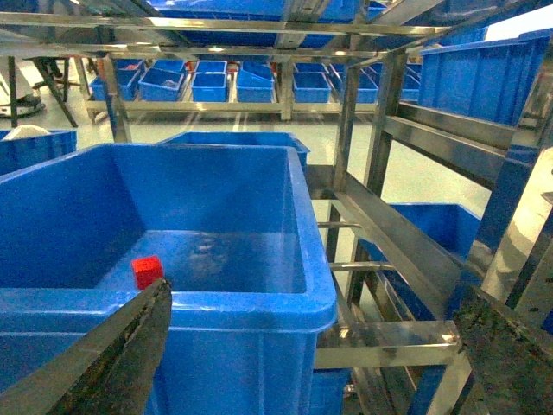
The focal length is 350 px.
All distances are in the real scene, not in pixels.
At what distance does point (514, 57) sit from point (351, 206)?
0.48 meters

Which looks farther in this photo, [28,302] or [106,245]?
[106,245]

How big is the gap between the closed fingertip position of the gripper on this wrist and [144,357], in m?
0.05

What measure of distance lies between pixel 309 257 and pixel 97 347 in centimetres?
17.5

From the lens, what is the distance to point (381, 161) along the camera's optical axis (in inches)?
40.08

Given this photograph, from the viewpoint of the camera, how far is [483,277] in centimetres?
38.5

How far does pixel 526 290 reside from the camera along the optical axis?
423 mm

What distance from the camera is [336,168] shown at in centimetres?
105.8

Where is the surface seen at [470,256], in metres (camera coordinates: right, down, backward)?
(0.211, 0.046, -0.395)

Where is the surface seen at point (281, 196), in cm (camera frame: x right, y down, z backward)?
(-0.8, -3.5, -64.6)

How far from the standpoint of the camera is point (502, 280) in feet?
1.23

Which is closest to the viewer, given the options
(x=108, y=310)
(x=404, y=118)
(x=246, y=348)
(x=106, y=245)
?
(x=108, y=310)

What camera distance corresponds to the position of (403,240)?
64.5 centimetres

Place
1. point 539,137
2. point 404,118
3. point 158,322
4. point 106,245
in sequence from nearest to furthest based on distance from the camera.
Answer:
point 158,322 < point 539,137 < point 106,245 < point 404,118

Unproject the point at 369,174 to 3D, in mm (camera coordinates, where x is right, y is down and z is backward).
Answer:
(251, -124, -1036)

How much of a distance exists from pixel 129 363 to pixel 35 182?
0.47m

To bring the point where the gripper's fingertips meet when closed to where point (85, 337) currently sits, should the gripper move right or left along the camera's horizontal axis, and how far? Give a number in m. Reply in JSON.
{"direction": "left", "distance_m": 0.052}

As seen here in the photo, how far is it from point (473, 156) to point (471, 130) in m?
0.11

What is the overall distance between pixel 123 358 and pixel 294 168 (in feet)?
1.39

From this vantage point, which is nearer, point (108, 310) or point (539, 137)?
point (108, 310)

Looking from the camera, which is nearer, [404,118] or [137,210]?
[137,210]

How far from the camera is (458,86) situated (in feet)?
2.85

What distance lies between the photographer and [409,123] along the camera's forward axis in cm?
82.7

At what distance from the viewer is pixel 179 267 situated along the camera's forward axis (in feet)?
1.80

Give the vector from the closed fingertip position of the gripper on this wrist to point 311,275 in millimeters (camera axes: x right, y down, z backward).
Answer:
(7, 14, -113)

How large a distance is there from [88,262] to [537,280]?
0.63 m

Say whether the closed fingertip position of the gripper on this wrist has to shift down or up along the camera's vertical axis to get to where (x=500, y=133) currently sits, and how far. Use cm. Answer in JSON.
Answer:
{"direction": "up", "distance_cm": 15.5}
